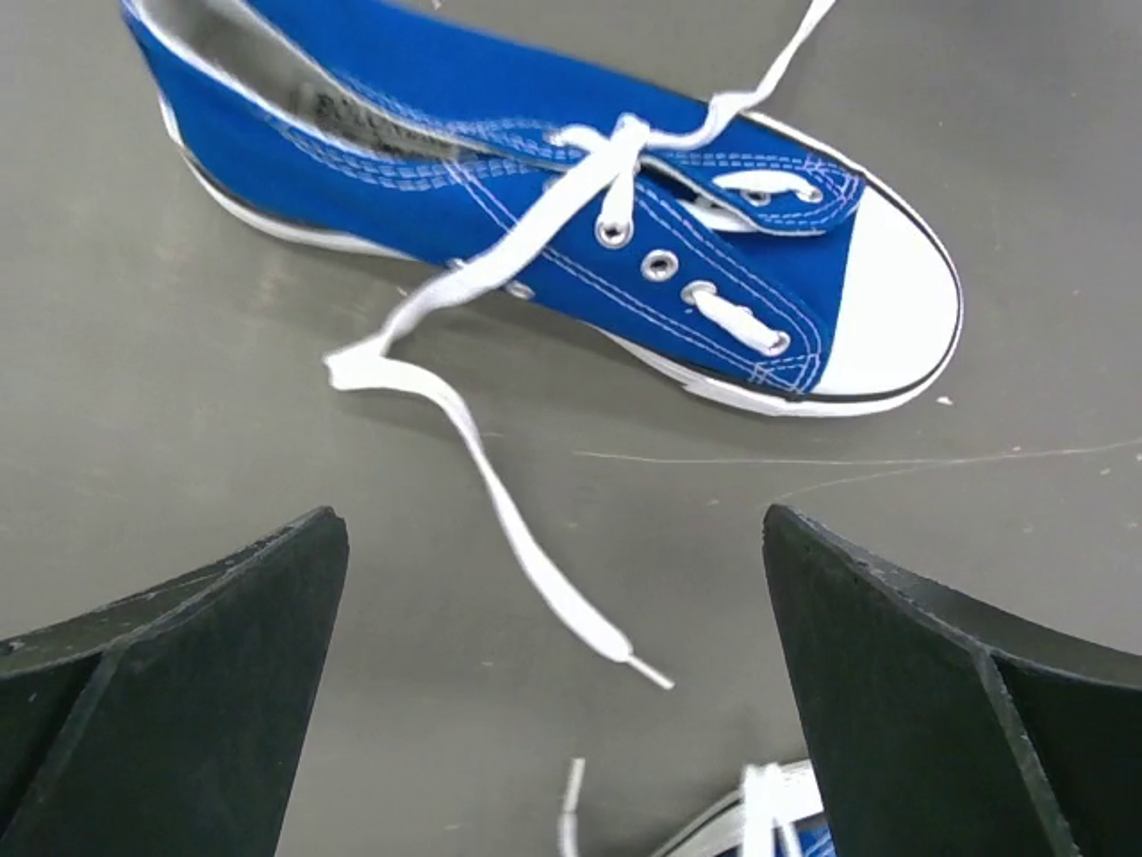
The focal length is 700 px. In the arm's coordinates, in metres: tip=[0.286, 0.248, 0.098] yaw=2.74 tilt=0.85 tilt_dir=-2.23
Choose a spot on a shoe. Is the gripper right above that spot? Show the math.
Shoe: pixel (759, 268)
Where the gripper would land: (482, 478)
Gap right in the picture ≈ 0.063 m
Gap up in the picture ≈ 0.063 m
Picture right, in the arm's axes = (cos(yaw), sin(yaw)) = (cos(2.74), sin(2.74)) = (-0.920, 0.391)
Picture up, in the arm's axes = (-sin(yaw), cos(yaw)) = (-0.391, -0.920)
Move = gap right × picture right + gap up × picture up = 0.063 × (-0.920, 0.391) + 0.063 × (-0.391, -0.920) = (-0.083, -0.033) m
New position = tip + move = (0.286, 0.248) + (-0.083, -0.033) = (0.203, 0.215) m
Length of the move = √((-0.083)² + (-0.033)²) = 0.089 m
Lined up (within 0.02 m)? 0.089 ≥ 0.02, so no
